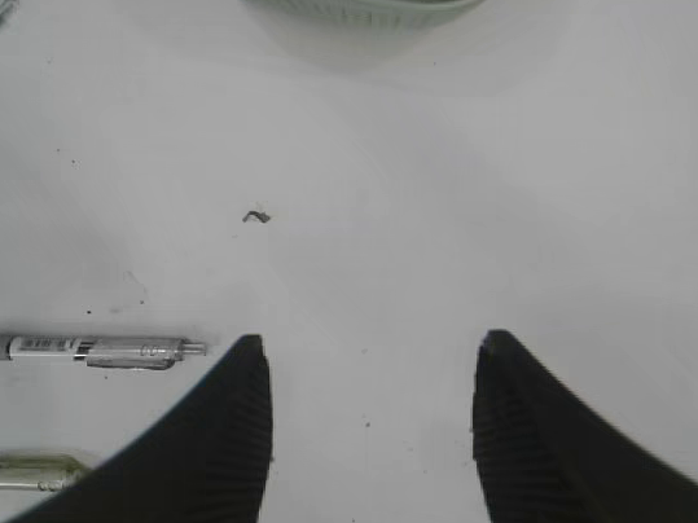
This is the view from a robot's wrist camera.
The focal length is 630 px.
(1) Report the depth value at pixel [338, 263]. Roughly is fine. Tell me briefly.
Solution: 32 centimetres.
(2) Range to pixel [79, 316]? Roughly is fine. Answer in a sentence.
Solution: Its depth is about 33 centimetres.
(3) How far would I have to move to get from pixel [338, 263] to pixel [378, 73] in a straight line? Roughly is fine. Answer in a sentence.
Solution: My estimate is 10 centimetres.
